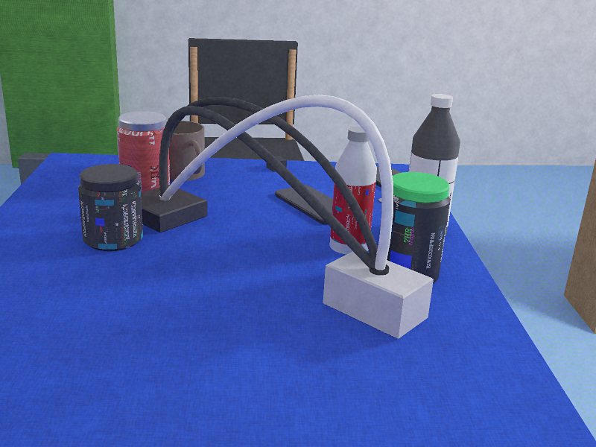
Find the real distance, not the image one, between the bottle @ [360, 184] and the jar @ [142, 145]. (in m)
0.382 meters

Find the real distance, not the image one, between point [426, 268] and point [260, 51]. (in m)
1.924 meters

Find the real distance, not the image one, between point [410, 262] and point [157, 119]. (in m)
0.495 meters

Find the real distance, not the image one, between point [210, 62] and point [250, 224]. (in m)
1.711 meters

